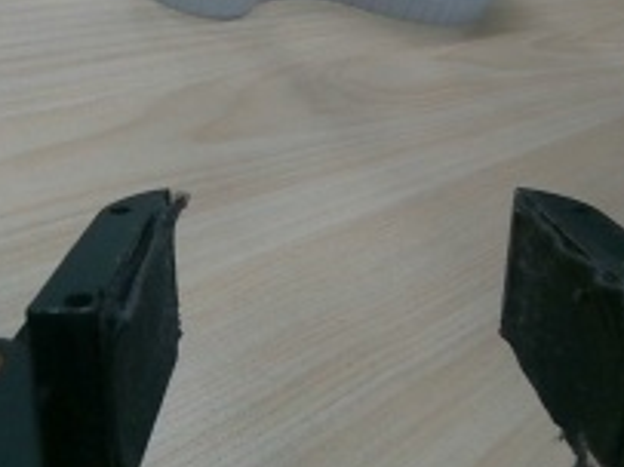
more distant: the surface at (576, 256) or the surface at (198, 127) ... the surface at (198, 127)
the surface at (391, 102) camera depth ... 29.3 centimetres
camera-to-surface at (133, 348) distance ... 7.8 centimetres
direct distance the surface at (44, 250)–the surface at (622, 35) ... 42.6 centimetres
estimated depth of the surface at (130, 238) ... 8.5 centimetres
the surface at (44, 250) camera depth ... 17.8 centimetres
